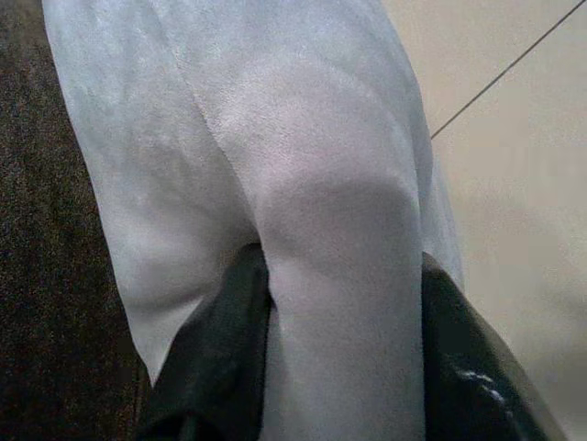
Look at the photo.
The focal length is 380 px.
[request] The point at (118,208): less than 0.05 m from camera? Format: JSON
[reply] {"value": false}
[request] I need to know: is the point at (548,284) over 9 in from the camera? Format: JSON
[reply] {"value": true}
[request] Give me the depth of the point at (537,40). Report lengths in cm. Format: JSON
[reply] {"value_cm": 43.6}
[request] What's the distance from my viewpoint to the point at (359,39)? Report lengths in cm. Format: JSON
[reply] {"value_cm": 7.8}
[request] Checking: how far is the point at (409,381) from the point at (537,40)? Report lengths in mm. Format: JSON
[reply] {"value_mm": 515}
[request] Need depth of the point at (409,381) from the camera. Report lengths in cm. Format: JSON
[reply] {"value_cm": 6.2}
